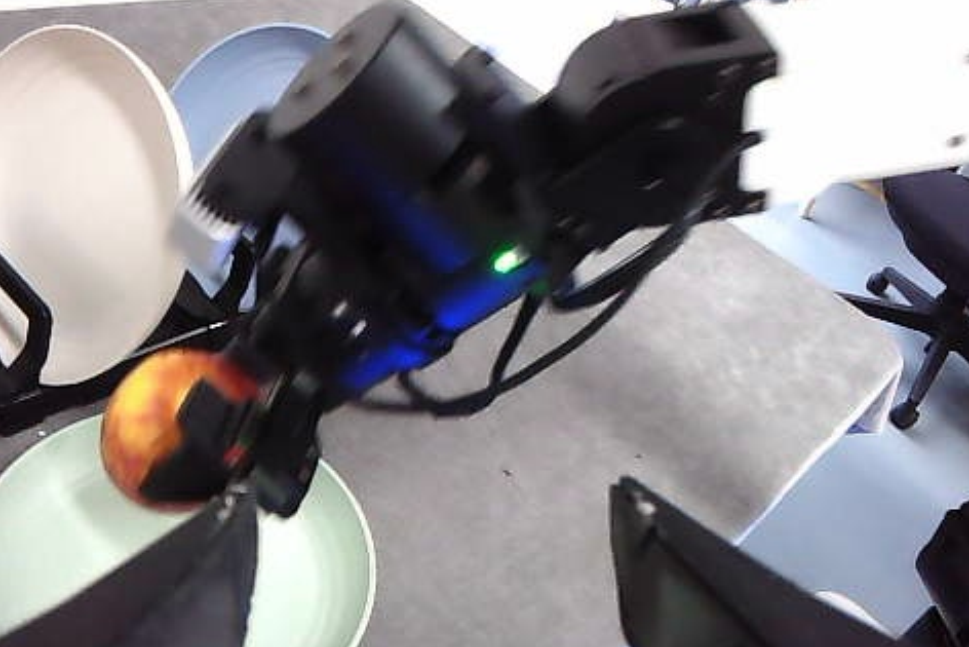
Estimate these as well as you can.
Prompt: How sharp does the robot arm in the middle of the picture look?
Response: Somewhat blurry

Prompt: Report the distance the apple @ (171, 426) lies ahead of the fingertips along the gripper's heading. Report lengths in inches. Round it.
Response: About 7 inches.

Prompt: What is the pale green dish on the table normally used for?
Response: It is normally used for holding or serving food.

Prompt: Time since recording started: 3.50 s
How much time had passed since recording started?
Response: 3.50 s

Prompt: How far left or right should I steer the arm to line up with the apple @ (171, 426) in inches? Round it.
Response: Left 4 inches.

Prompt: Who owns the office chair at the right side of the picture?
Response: I can't tell who owns the chair from a photo.

